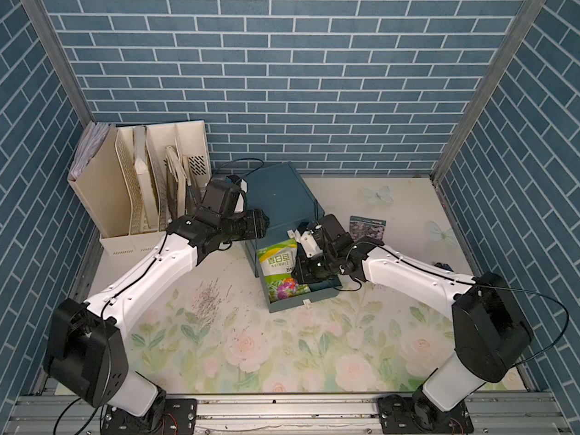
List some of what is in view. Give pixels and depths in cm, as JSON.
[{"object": "white book in rack", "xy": [142, 164], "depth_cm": 88.9}, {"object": "white file organizer rack", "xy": [171, 171], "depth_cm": 95.9}, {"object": "beige folder with papers", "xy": [98, 170], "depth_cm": 84.7}]
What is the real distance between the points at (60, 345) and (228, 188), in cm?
34.8
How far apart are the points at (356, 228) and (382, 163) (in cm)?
30.8
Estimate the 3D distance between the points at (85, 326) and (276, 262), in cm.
51.0
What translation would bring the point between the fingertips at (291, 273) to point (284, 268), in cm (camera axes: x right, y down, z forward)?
-1.7, -1.4, 0.9
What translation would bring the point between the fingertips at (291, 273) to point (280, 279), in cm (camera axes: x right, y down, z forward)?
-3.0, 1.1, -0.9
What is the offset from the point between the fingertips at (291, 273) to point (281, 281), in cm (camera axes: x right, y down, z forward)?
-2.8, 1.8, -0.6
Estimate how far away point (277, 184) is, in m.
0.900
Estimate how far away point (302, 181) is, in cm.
92.1
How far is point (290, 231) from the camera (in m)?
0.852
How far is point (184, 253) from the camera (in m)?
0.552
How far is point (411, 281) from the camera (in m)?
0.540
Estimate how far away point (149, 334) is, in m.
0.872
